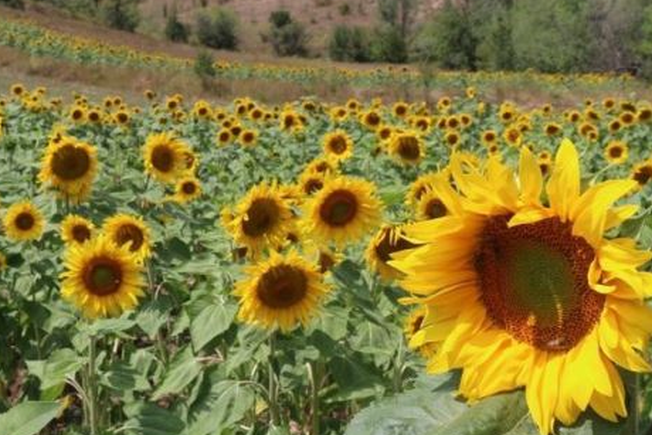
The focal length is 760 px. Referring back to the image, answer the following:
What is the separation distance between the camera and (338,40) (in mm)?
47962

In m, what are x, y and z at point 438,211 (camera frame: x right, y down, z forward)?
(0.44, -0.02, 3.08)

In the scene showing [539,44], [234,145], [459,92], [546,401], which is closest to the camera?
[546,401]

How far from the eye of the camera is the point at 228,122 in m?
7.91

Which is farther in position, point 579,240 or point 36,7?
point 36,7

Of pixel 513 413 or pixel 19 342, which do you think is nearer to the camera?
pixel 513 413

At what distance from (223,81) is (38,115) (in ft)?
49.5

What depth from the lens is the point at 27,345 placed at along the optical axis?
369 centimetres

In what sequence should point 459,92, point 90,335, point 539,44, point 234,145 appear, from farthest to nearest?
point 539,44 → point 459,92 → point 234,145 → point 90,335

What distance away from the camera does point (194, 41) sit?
49033mm

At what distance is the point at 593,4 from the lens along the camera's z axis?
34.1 metres

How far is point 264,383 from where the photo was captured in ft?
9.98

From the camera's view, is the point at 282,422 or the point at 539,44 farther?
the point at 539,44

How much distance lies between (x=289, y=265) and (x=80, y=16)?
41239 mm

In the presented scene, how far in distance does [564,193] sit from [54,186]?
3427 mm

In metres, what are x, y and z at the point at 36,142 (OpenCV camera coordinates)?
(-2.55, -0.66, 6.40)

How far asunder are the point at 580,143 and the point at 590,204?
8219 mm

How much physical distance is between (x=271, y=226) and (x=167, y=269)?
608mm

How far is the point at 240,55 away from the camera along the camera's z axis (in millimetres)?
36738

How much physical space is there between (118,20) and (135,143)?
41253 millimetres

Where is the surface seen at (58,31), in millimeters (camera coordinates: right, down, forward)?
(-11281, -7864, 30736)

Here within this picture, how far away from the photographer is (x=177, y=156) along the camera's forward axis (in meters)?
4.68

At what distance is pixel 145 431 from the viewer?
230cm
